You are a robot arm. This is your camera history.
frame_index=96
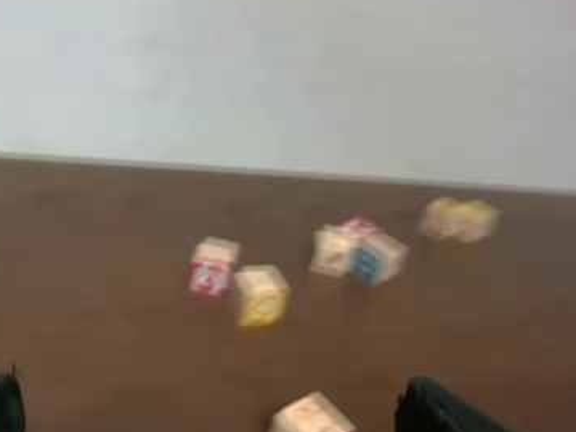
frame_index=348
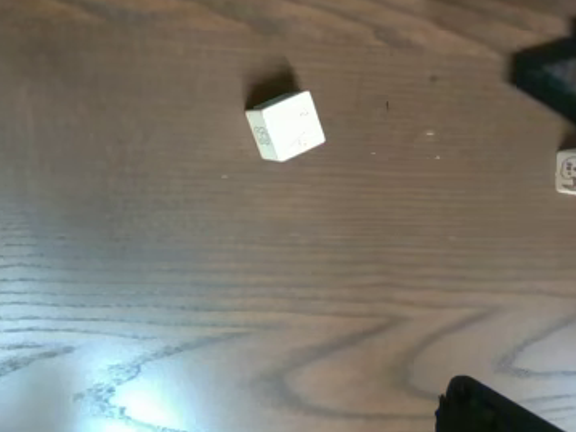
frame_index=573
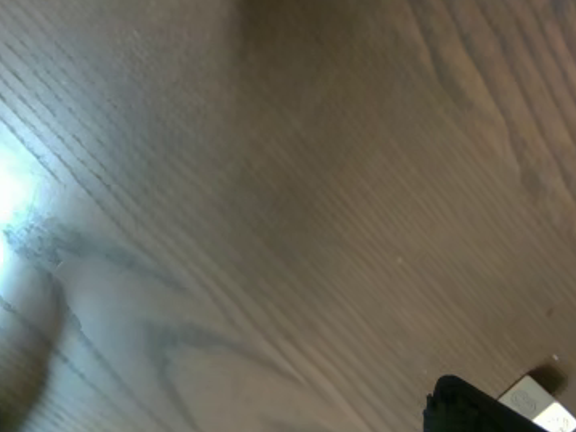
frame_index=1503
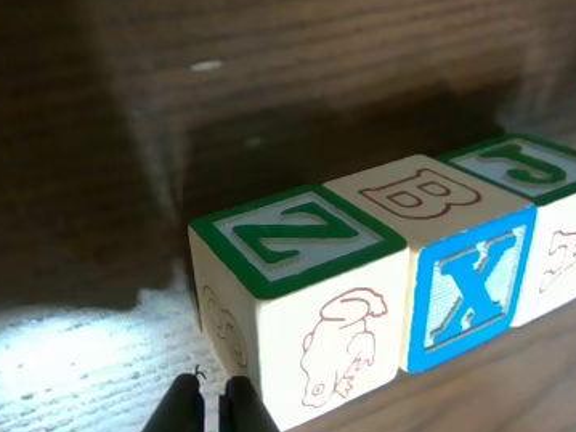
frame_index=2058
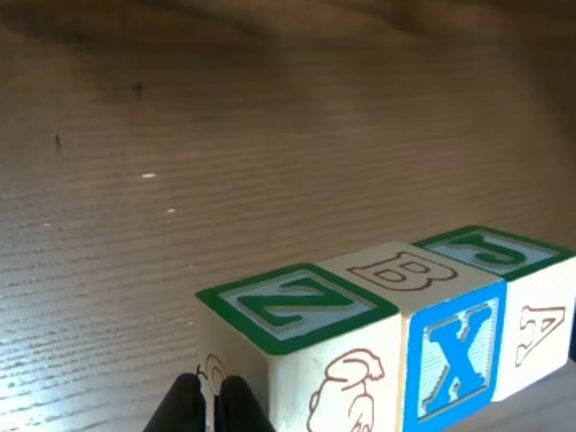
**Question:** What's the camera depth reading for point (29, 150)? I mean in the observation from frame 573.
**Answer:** approximately 25.1 centimeters

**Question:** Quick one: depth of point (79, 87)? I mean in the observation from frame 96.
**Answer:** approximately 53.7 centimeters

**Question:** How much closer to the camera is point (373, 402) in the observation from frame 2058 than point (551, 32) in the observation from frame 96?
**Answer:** 59.2 centimeters

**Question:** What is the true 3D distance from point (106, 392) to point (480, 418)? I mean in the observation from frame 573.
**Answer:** approximately 27.7 centimeters

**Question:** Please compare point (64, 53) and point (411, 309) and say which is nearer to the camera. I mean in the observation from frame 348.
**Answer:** point (64, 53)

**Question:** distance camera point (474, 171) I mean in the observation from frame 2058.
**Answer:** approximately 31.8 centimeters

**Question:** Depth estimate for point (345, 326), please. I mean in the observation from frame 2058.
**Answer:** approximately 9.5 centimeters

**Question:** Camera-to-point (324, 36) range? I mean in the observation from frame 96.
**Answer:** approximately 59.8 centimeters

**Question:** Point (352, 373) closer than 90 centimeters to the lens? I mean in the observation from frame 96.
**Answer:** yes

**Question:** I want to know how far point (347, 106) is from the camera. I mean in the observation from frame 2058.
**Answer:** approximately 25.8 centimeters

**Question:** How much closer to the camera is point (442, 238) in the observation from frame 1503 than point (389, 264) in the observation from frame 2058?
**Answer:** 3.0 centimeters

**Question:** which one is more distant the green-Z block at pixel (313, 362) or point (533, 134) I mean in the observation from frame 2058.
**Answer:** point (533, 134)

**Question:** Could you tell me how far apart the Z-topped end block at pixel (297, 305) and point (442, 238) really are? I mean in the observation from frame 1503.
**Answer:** approximately 2.9 centimeters

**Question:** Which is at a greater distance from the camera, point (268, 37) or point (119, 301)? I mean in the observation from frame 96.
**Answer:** point (268, 37)

